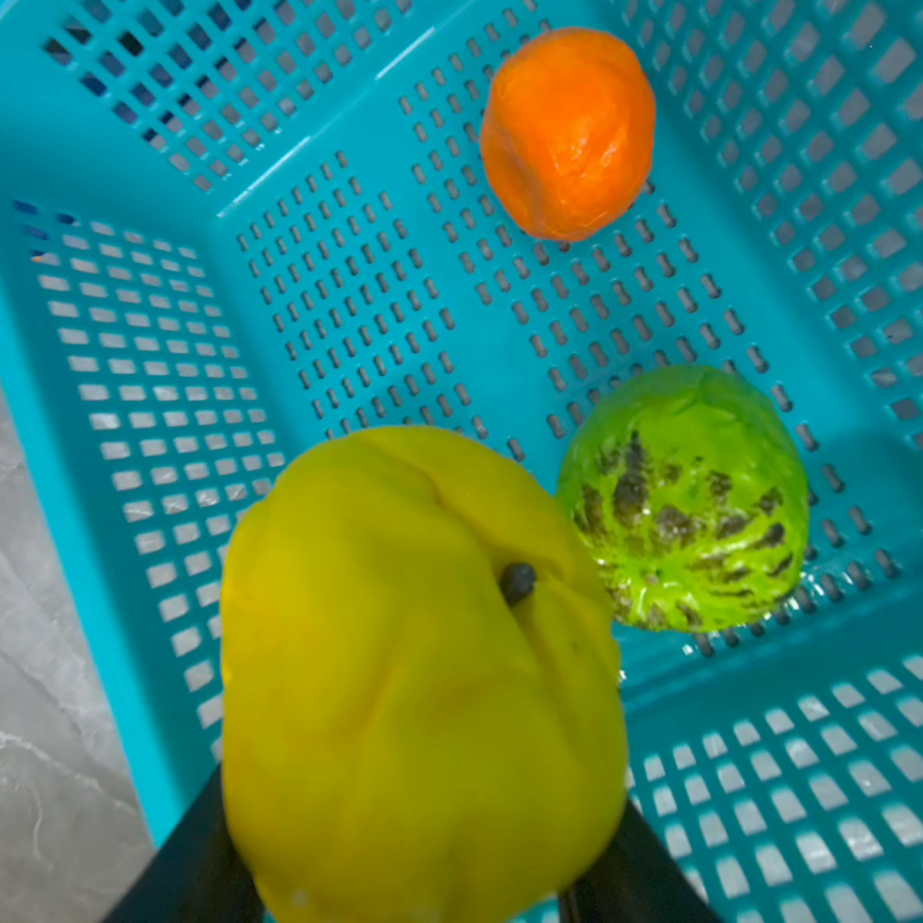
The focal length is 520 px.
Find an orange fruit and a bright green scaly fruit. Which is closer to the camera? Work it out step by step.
Orange fruit: pixel (569, 131), depth ≈ 15.4 cm
Bright green scaly fruit: pixel (682, 494), depth ≈ 12.6 cm
Compare the depths: 12.6 < 15.4
Answer: bright green scaly fruit
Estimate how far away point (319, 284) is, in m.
0.247
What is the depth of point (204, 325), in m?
0.233
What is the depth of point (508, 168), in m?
0.180
